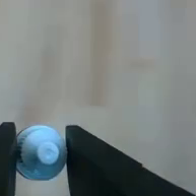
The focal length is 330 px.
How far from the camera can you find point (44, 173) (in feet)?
0.31

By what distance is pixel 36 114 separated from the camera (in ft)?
0.79

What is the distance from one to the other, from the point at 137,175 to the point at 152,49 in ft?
0.74

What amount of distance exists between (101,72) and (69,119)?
4.7cm

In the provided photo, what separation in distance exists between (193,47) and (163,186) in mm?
254

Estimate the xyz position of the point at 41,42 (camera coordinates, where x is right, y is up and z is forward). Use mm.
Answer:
(-44, 44, 255)

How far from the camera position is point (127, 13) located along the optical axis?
292 mm

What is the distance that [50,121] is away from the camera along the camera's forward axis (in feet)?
0.80

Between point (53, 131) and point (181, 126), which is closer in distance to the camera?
point (53, 131)

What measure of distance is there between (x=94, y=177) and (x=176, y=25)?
0.25 meters

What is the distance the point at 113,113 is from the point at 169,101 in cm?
5.0

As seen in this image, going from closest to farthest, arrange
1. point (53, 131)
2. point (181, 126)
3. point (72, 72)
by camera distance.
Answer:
point (53, 131), point (72, 72), point (181, 126)

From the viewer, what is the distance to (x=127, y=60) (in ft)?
0.92

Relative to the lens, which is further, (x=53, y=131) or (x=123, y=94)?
(x=123, y=94)

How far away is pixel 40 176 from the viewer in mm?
96

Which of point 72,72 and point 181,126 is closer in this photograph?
point 72,72

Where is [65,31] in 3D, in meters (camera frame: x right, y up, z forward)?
(-0.026, 0.054, 0.265)

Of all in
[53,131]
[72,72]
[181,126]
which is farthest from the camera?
[181,126]

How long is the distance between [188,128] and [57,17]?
0.445 feet

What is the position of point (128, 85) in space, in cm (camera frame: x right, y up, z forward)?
(2.2, 1.0, 27.5)

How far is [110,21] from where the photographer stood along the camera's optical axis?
0.929ft

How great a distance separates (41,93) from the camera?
24.5 cm

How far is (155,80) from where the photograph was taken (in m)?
0.29
